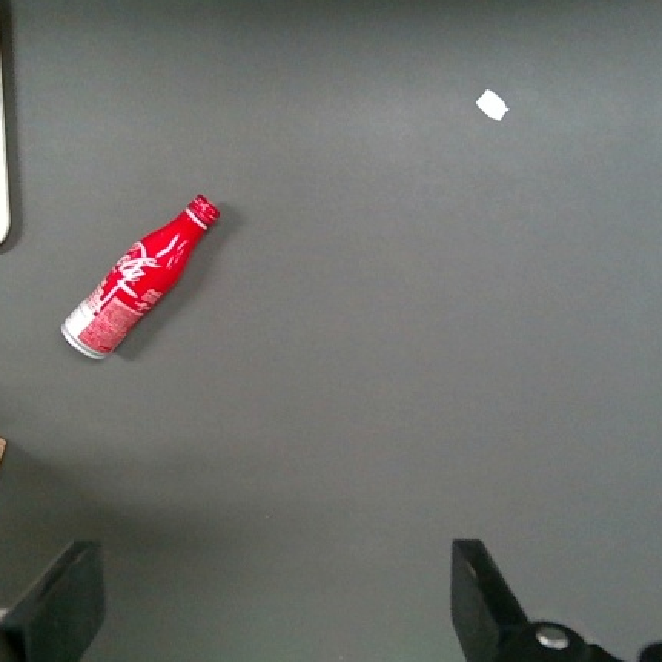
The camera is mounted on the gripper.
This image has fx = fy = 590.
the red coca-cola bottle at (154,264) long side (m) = 0.189
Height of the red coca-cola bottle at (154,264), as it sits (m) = 0.048
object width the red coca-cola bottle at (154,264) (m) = 0.050
